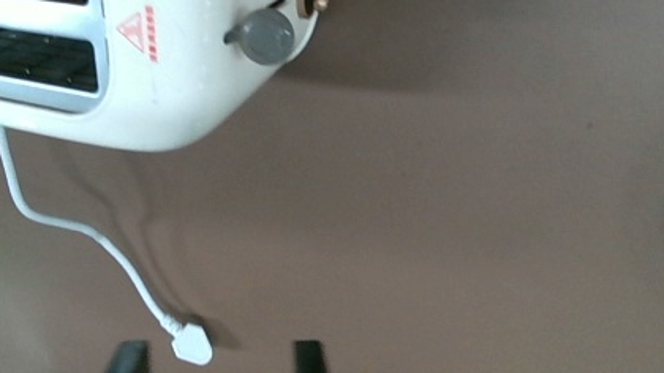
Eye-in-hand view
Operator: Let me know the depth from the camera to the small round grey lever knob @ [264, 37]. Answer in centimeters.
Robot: around 25.8 cm
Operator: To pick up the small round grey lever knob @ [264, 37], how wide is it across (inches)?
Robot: around 0.9 in
